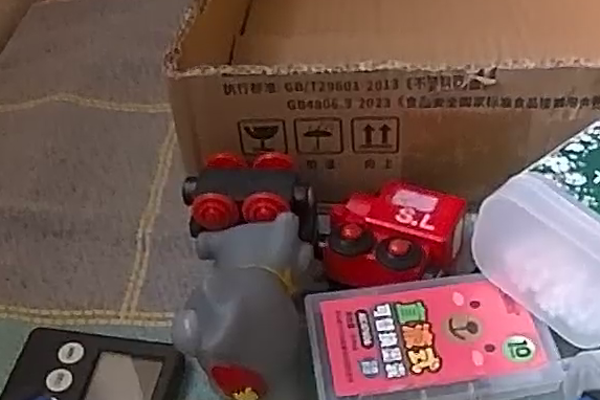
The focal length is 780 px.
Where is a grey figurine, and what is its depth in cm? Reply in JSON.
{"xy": [246, 326], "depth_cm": 26.1}
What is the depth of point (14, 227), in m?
0.365
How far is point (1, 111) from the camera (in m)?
0.441
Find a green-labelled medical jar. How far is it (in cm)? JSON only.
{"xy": [597, 221], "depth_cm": 26.3}
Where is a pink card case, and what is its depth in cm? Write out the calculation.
Position in the image: (429, 347)
Endpoints: (312, 360), (547, 329)
Apparent size = √((547 − 312)² + (360 − 329)²) = 237 px
True size ≈ 8.8 cm
Distance from the camera = focal length × true size / apparent size = 780 × 8.8 / 237 = 29.0 cm
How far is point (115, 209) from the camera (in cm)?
37.7
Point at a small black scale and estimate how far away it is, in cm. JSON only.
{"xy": [105, 394], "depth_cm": 29.2}
